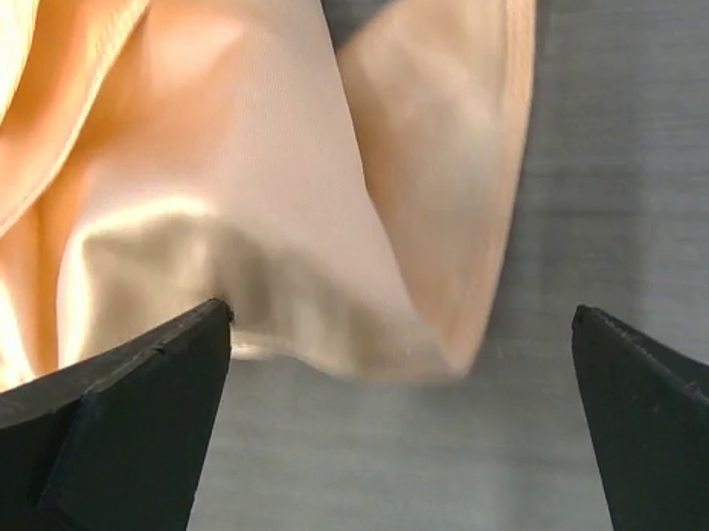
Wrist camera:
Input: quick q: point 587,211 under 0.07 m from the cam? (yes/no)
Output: no
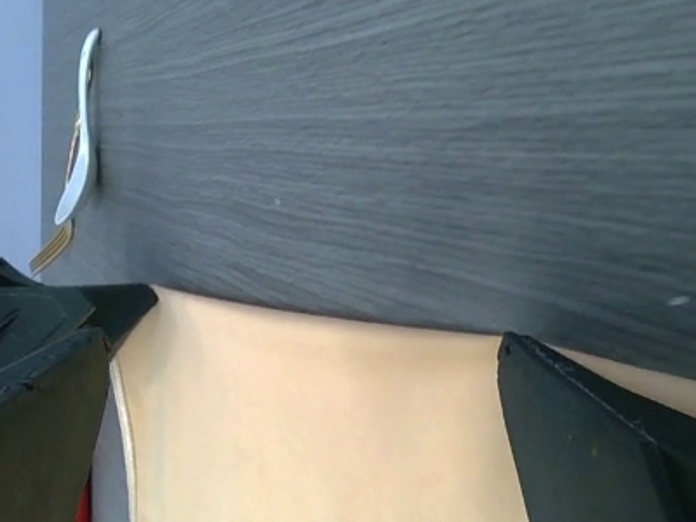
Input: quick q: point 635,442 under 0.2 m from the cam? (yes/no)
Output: yes
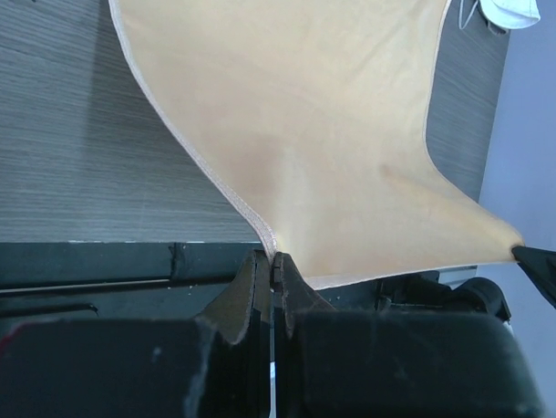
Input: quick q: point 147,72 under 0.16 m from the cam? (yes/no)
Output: no
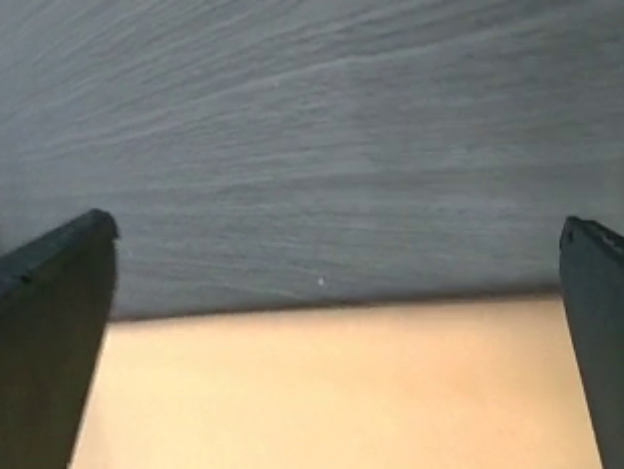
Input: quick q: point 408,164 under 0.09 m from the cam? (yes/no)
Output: no
